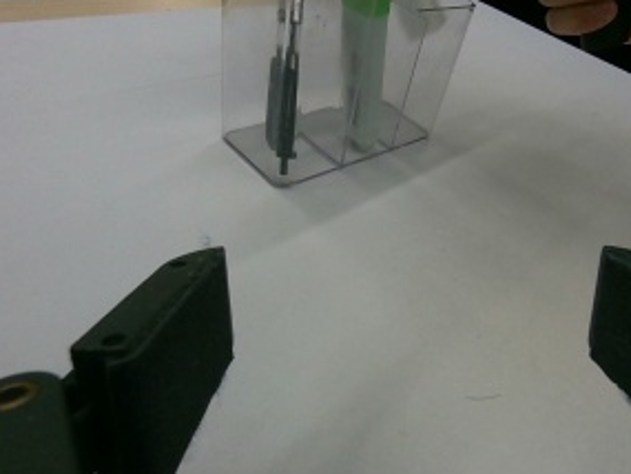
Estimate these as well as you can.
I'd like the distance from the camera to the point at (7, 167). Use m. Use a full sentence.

The point at (7, 167) lies at roughly 0.239 m from the camera.

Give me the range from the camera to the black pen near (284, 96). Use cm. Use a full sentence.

The black pen near (284, 96) is at a depth of 22.3 cm.

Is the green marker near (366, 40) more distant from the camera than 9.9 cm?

yes

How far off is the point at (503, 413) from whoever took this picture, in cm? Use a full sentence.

Along the camera's viewing axis, the point at (503, 413) is 17.2 cm out.

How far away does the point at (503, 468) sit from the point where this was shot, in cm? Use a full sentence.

The point at (503, 468) appears at a camera distance of 15.6 cm.

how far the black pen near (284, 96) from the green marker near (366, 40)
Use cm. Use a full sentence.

The 3D distance between the black pen near (284, 96) and the green marker near (366, 40) comes to 4.6 cm.

